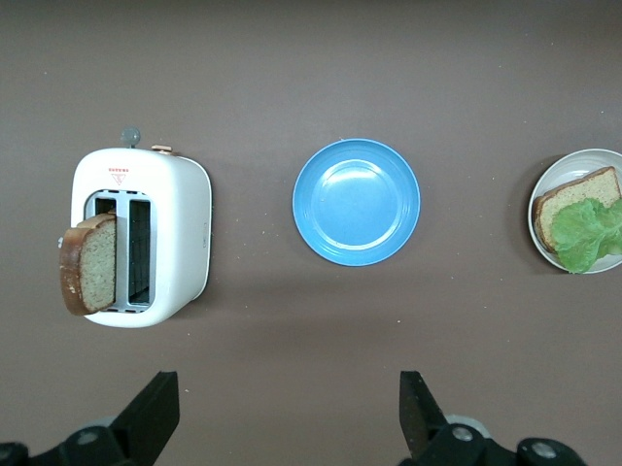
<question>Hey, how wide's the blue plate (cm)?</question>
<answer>roughly 19.7 cm</answer>
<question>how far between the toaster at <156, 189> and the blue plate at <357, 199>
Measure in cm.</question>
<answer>roughly 29.9 cm</answer>
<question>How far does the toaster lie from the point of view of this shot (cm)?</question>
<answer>roughly 44.6 cm</answer>
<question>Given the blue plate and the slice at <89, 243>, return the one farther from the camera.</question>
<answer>the blue plate</answer>
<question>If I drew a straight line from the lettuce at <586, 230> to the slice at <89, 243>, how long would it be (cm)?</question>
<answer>roughly 67.8 cm</answer>
